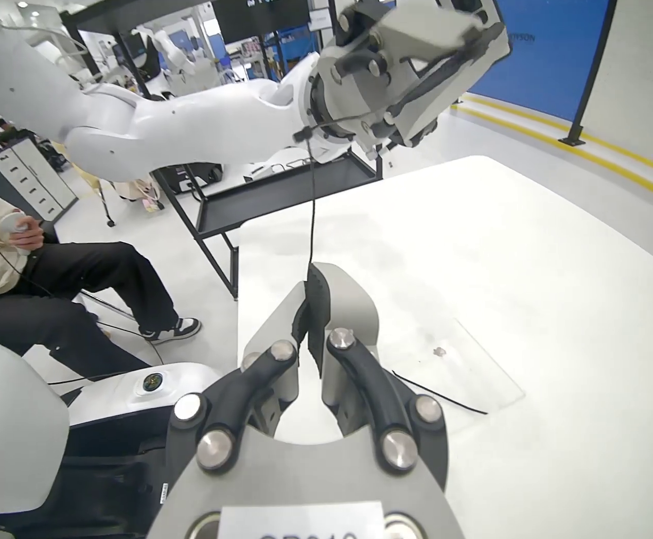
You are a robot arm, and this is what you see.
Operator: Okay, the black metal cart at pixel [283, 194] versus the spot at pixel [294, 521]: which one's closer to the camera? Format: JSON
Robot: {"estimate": "spot at pixel [294, 521]"}
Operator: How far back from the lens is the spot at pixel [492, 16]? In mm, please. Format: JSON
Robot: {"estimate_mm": 156}
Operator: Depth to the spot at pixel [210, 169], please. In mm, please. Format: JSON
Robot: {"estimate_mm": 1745}
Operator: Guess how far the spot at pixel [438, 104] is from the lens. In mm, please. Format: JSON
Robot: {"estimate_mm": 117}
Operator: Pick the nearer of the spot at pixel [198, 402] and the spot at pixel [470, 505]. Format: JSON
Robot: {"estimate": "spot at pixel [198, 402]"}
